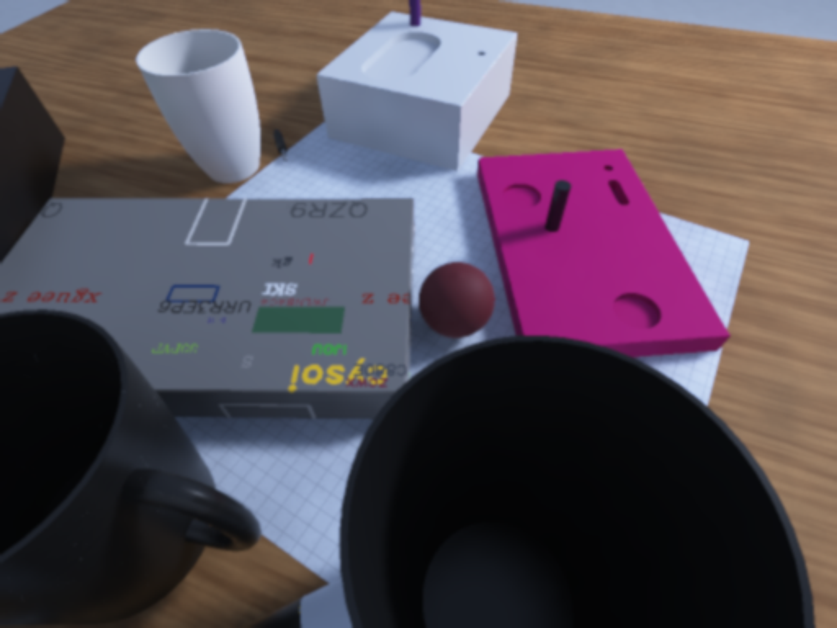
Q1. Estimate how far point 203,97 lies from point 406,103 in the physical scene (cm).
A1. 13.5

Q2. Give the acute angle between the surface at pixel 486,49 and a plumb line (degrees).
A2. 89

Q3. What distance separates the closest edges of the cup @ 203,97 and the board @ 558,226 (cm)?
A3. 16.3

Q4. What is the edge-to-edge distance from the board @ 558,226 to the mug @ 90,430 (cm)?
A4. 14.9

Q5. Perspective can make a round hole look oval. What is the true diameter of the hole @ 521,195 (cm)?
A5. 2.6

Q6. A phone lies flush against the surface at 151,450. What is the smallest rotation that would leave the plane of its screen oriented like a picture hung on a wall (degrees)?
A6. 3

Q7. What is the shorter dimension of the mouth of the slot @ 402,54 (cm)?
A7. 4.3

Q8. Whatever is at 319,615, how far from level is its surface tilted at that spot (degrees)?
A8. 41

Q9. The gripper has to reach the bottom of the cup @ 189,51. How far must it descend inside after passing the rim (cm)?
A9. 8.3

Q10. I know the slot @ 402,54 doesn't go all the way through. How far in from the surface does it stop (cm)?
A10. 0.6

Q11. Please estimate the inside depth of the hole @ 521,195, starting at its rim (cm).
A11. 0.4

